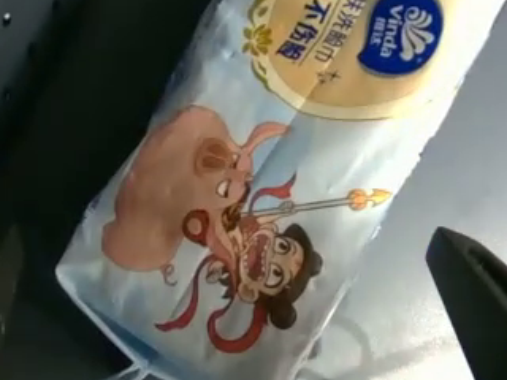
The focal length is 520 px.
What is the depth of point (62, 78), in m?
0.273
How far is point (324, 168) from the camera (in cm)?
12.8
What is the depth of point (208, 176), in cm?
13.5
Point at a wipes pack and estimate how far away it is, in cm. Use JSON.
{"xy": [230, 243], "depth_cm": 13.1}
